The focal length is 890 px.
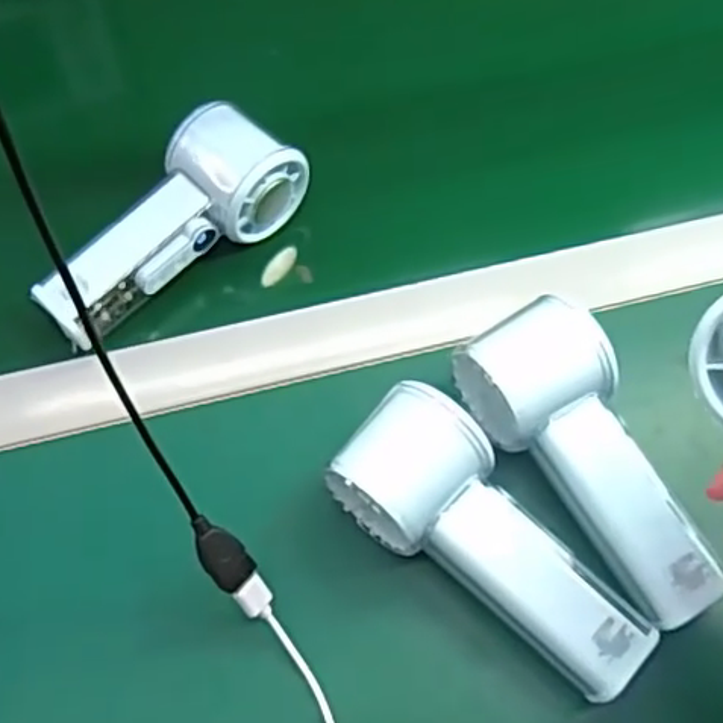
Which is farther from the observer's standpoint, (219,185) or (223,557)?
(219,185)

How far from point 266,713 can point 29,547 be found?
0.135 m

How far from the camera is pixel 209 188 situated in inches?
18.07

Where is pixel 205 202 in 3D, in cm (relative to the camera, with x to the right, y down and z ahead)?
(-8.3, -8.4, 46.7)

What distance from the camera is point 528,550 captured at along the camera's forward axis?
0.391 meters

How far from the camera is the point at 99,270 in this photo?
1.481 feet

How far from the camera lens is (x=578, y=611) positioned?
38.1 centimetres

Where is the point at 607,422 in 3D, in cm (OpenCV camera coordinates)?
(11.2, 2.8, 41.4)

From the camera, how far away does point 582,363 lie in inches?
16.19

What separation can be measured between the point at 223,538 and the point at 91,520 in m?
0.079

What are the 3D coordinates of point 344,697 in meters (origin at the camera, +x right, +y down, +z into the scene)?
(-0.007, 0.143, 0.381)

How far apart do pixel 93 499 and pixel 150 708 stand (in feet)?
0.321

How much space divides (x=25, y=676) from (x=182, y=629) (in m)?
0.074

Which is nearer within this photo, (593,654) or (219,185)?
(593,654)

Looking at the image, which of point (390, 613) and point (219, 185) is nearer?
point (390, 613)

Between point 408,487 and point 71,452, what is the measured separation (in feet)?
0.537

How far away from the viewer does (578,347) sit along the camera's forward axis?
412 mm

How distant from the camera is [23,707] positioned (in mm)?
389

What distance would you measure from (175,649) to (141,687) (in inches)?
0.84

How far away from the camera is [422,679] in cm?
38.8

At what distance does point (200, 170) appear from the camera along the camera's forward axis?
462 millimetres
